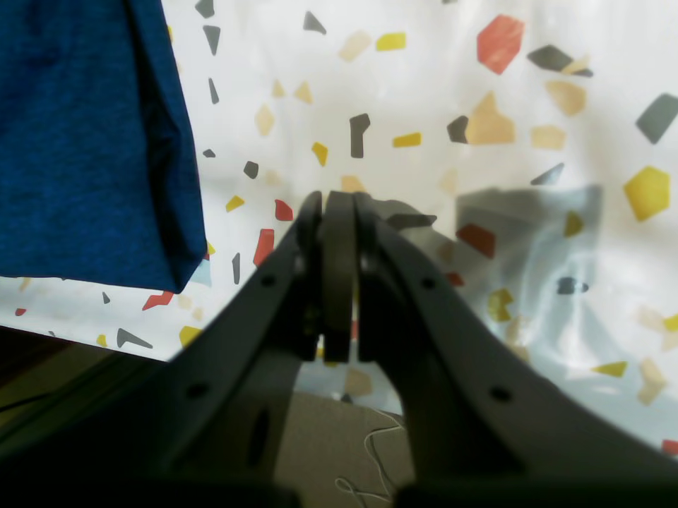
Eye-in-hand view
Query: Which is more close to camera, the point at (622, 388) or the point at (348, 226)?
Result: The point at (348, 226).
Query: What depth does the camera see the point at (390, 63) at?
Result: Around 0.121 m.
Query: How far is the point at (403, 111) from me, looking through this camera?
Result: Around 0.124 m.
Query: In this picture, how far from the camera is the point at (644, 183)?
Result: Around 0.108 m.
